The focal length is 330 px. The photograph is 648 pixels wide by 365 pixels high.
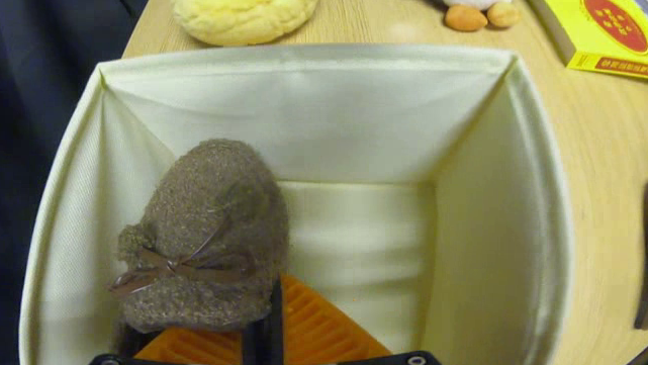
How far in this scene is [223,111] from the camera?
16.3 centimetres

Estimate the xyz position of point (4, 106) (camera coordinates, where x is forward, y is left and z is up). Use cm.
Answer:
(41.7, 63.2, 15.4)

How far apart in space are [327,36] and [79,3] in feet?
1.897

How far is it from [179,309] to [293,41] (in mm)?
324

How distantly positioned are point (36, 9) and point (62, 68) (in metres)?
0.169

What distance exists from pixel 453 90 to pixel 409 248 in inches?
5.58

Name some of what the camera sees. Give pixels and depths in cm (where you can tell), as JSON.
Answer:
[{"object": "open cream storage box", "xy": [518, 171], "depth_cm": 13.0}, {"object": "wooden table", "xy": [604, 151]}, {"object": "fuzzy brown shoe", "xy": [207, 234]}]

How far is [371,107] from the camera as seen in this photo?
0.522 feet

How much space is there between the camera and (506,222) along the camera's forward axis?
138 mm

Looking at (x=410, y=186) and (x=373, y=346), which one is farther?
(x=410, y=186)

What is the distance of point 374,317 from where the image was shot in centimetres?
22.9

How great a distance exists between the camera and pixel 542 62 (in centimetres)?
31.8

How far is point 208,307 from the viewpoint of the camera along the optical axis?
0.101 m

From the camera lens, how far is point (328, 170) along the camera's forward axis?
0.755ft

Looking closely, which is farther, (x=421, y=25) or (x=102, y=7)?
(x=102, y=7)

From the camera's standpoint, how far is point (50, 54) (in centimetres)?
45.8

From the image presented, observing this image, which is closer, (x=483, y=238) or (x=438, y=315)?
(x=483, y=238)

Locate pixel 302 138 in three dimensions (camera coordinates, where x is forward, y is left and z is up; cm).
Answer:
(18.9, 1.2, 2.9)
